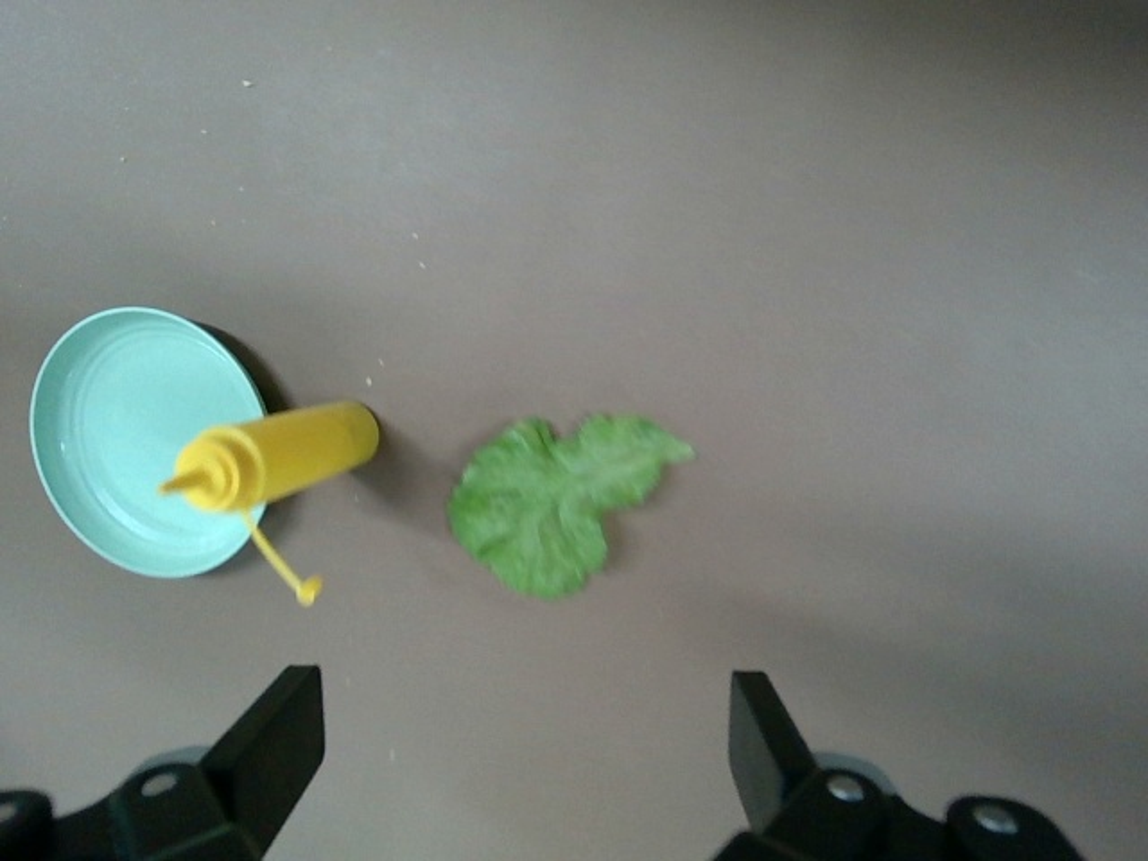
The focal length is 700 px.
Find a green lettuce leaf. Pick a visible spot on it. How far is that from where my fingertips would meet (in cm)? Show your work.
Where the fingertips would meet: pixel (532, 685), depth ≈ 16.4 cm
Green lettuce leaf: pixel (531, 497), depth ≈ 46.5 cm
Ahead = object depth - fingertip depth = 46.5 - 16.4 = 30.1 cm
Right of the fingertips ≈ -2.0 cm
Down from the fingertips ≈ -1.7 cm
Straight-line distance = √(ahead² + right² + down²) = √(30.1² + (-2.0)² + (-1.7)²) = 30.2 cm
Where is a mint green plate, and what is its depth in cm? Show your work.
Position in the image: (133, 381)
Edges: (125, 568), (161, 312)
Apparent span = √((161 - 125)² + (568 - 312)²) = 259 px
Real span ≈ 19.4 cm
Distance from the camera = focal length × real span / apparent span = 700 × 19.4 / 259 = 52.4 cm
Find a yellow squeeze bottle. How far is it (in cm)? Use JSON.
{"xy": [237, 467], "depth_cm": 34.9}
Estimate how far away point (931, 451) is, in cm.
42.8
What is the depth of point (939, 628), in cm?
44.4
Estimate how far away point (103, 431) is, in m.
0.525
